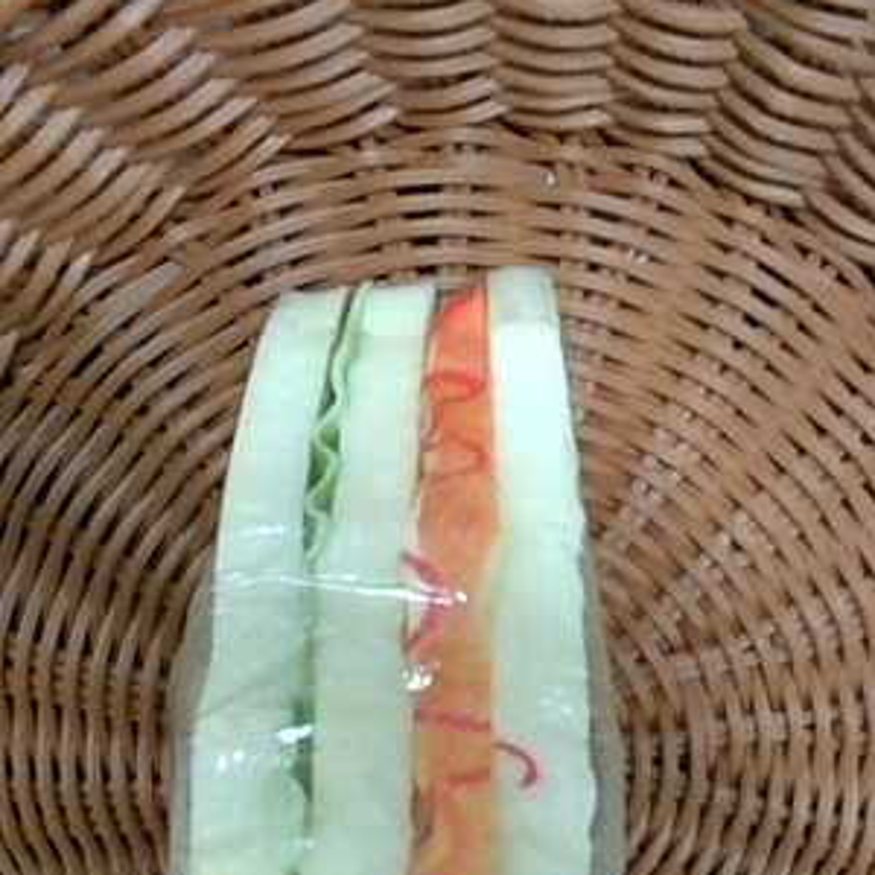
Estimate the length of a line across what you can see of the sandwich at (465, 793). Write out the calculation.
Physical size ≈ 5.2 cm
Edge pixels: (187, 766), (620, 808)
Size in pixels = √((620 − 187)² + (808 − 766)²) = 435 px
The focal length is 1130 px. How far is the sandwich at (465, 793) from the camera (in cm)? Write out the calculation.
Depth = focal length × physical size / size in pixels = 1130 × 5.2 / 435 = 13.5 cm
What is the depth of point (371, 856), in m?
0.13
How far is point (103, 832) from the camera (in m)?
0.22
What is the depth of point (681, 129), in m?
0.19
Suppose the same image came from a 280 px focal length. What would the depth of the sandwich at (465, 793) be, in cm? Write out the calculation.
Depth = focal length × physical size / size in pixels = 280 × 5.2 / 435 = 3.3 cm
